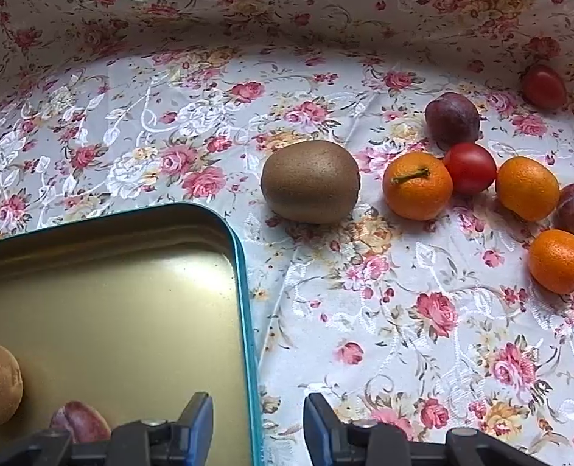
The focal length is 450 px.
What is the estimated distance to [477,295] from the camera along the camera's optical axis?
254mm

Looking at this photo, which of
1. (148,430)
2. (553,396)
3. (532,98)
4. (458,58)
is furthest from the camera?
(458,58)

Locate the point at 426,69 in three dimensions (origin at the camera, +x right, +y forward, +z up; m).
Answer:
(0.115, 0.348, 0.137)

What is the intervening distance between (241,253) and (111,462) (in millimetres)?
183

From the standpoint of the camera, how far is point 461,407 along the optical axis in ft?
0.74

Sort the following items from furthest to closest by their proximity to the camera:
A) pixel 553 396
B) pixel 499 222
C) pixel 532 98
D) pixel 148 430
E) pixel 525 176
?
pixel 532 98
pixel 499 222
pixel 525 176
pixel 553 396
pixel 148 430

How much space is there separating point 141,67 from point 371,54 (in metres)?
0.20

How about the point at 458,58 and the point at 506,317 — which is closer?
the point at 506,317

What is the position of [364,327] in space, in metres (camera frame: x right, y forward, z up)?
(0.045, 0.252, -0.053)

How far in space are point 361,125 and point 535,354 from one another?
0.19 m

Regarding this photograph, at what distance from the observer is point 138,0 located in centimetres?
34.0

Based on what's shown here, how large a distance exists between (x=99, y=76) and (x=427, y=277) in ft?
1.06

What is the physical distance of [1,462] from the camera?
0.217ft

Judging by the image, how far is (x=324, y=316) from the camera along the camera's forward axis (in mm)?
258

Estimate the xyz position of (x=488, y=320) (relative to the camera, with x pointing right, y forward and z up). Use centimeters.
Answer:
(12.0, 24.6, -4.8)

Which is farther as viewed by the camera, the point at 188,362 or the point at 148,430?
the point at 188,362

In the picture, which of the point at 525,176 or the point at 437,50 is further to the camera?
the point at 437,50

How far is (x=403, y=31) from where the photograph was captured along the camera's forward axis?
0.35 metres

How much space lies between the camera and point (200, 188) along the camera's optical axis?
0.31 metres

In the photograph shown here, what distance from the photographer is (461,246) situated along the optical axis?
0.27 m

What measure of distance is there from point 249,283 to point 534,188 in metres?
0.18

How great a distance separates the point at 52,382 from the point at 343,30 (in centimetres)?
35.1

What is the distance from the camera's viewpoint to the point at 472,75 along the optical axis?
13.58 inches
